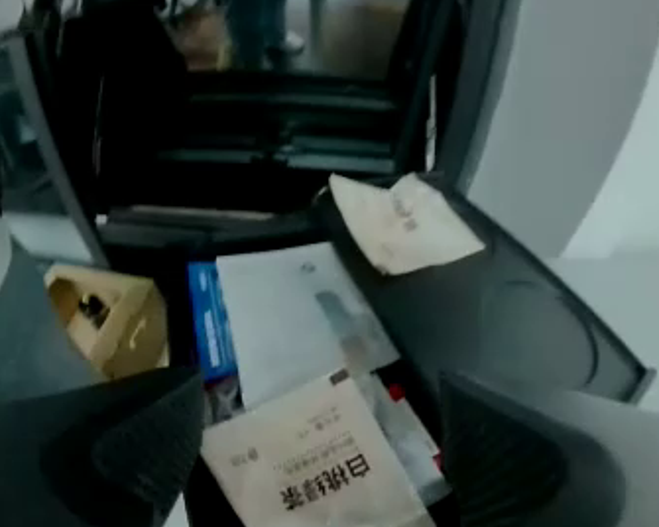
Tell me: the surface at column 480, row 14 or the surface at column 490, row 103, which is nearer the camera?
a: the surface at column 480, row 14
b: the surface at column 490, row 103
a
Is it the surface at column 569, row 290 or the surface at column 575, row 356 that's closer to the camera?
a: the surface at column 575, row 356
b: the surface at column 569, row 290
a
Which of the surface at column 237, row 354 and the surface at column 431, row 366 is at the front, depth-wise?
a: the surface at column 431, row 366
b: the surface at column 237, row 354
a
